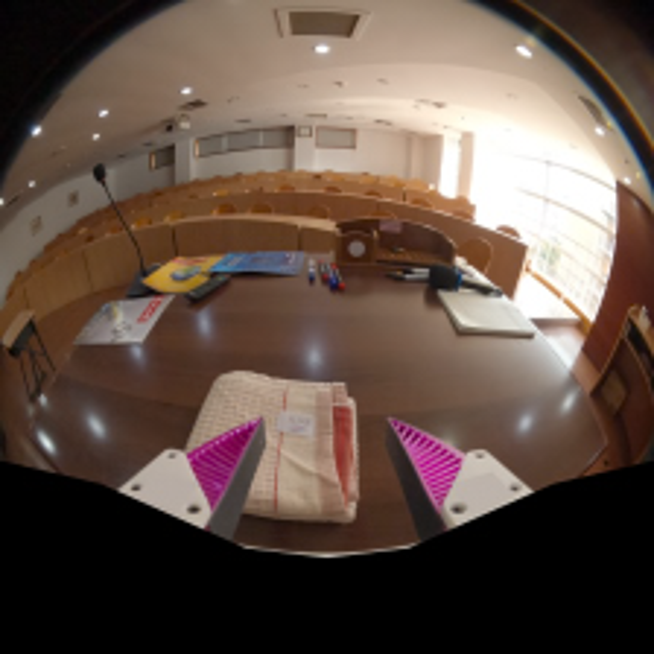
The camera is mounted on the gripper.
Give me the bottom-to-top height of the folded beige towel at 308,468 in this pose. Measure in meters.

roughly 0.045 metres

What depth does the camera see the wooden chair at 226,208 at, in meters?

roughly 3.074 metres

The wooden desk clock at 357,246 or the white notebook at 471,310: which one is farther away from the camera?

the wooden desk clock

